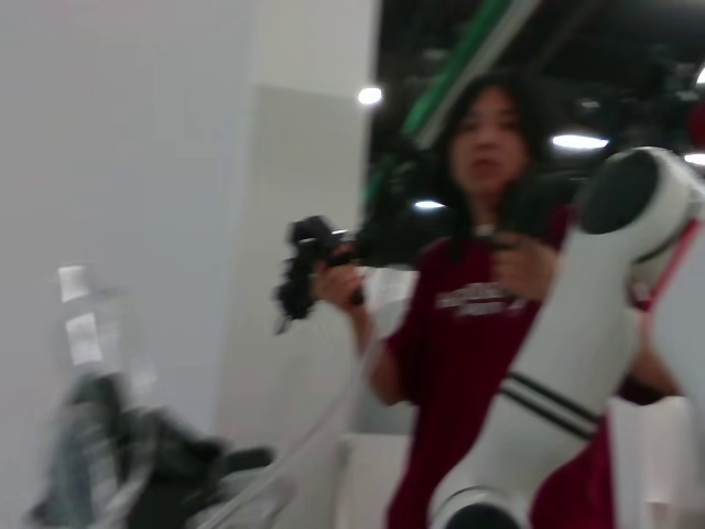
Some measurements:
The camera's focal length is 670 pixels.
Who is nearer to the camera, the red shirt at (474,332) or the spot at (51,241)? The spot at (51,241) is nearer the lens.
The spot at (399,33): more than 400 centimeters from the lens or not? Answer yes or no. Yes.
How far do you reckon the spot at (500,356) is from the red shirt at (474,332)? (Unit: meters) Roughly 0.066 meters.
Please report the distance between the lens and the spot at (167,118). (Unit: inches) The spot at (167,118) sits about 34.7 inches away.
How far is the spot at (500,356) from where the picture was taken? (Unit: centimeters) The spot at (500,356) sits about 113.8 centimeters away.
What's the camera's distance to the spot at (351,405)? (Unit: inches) Estimated at 81.9 inches.
